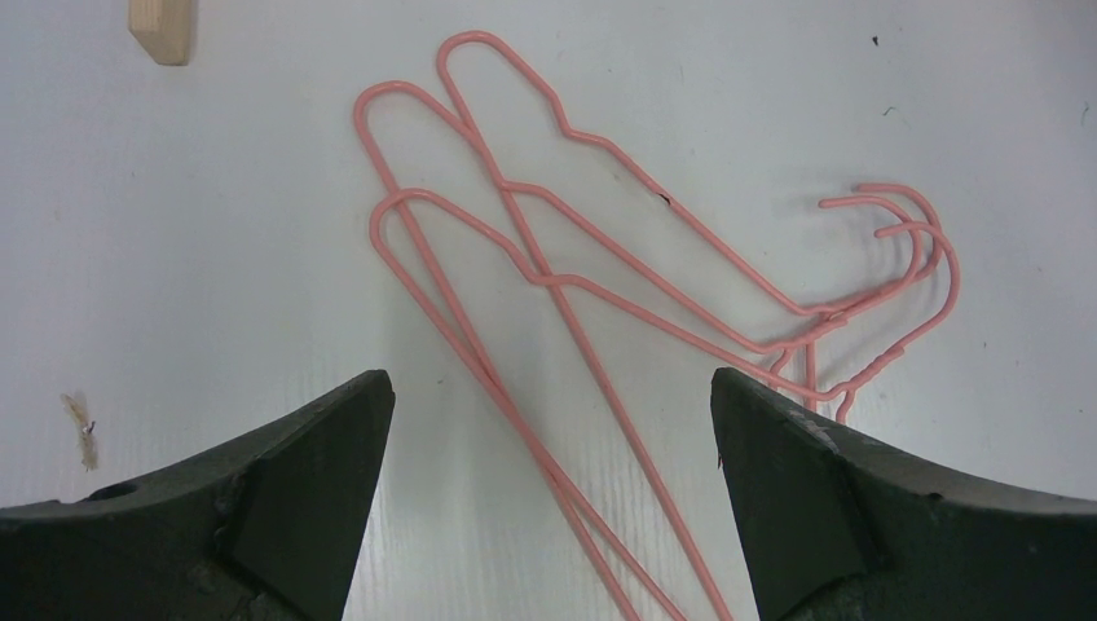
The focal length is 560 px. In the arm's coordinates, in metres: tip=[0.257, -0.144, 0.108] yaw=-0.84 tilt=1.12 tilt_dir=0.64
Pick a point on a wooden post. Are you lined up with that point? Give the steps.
Wooden post: pixel (166, 38)
Going straight down, the gripper lands at: (514, 405)
Error right in the picture ≈ -0.147 m
Error up in the picture ≈ 0.148 m
Picture right, in the arm's axes = (cos(yaw), sin(yaw)) = (cos(-0.84), sin(-0.84)) = (0.667, -0.745)
Picture up, in the arm's axes = (-sin(yaw), cos(yaw)) = (0.745, 0.667)
Move = error right * picture right + error up * picture up = -0.147 * (0.667, -0.745) + 0.148 * (0.745, 0.667) = (0.012, 0.208) m
Goal = tip + move = (0.257, -0.144) + (0.012, 0.208) = (0.269, 0.064) m
Length of the move = sqrt(0.012^2 + 0.208^2) = 0.208 m
Lined up (within 0.02 m)? 0.208 >= 0.02, so no
